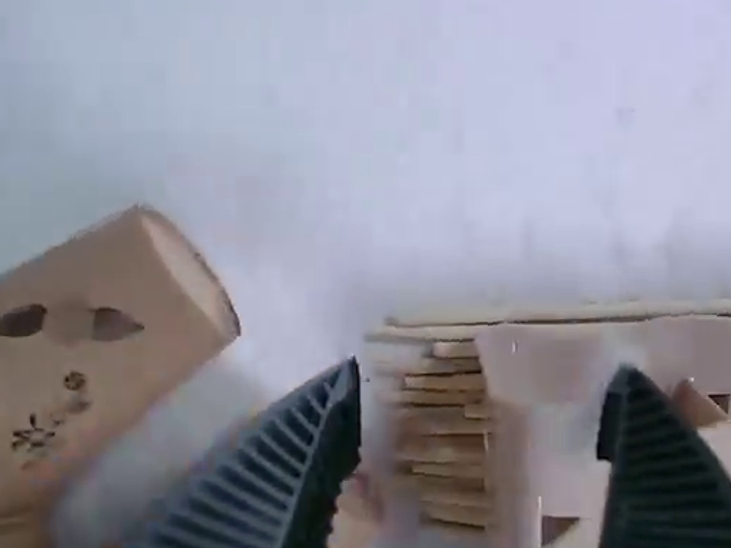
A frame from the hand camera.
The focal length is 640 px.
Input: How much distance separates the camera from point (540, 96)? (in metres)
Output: 0.227 metres
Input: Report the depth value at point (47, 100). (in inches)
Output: 9.5 inches
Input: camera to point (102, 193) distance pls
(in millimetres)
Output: 240 millimetres
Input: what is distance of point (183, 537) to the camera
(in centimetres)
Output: 8.5 centimetres
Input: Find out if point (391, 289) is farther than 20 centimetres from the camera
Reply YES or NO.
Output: YES
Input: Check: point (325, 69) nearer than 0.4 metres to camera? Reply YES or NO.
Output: YES
